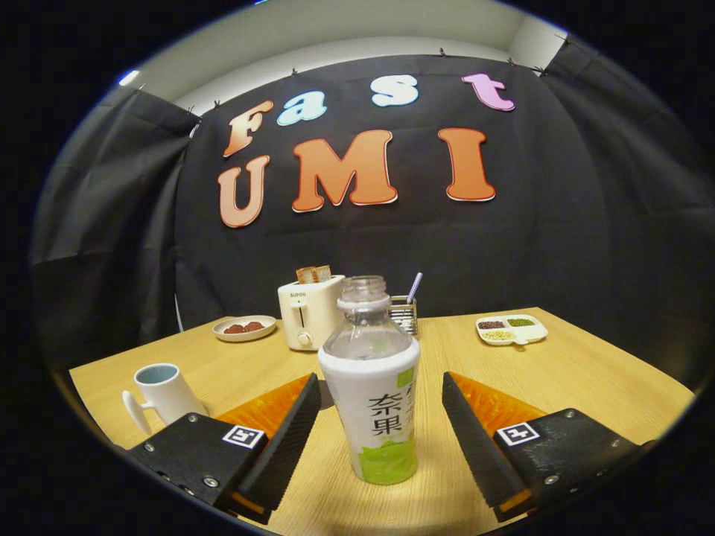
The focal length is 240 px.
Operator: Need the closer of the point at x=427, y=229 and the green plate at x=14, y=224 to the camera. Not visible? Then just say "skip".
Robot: skip
Operator: Point to the bottle, then give the depth in meters. Not visible? Then just say "skip".
Robot: x=375, y=394, 0.105m
Operator: I need to know which is nearer the camera, the cream toaster or the point at x=512, y=369. Not visible? Then just say "skip".
Robot: The point at x=512, y=369.
Operator: Taking depth into account, what's the distance between the point at x=560, y=374 and the point at x=376, y=440? Measure in meters.
Robot: About 0.328m.
Operator: Next, the distance between the point at x=504, y=404 and the point at x=442, y=328. Measure in meters.
Robot: About 0.471m.
Operator: Do you have the small plate in sight? Yes or no?
Robot: Yes.
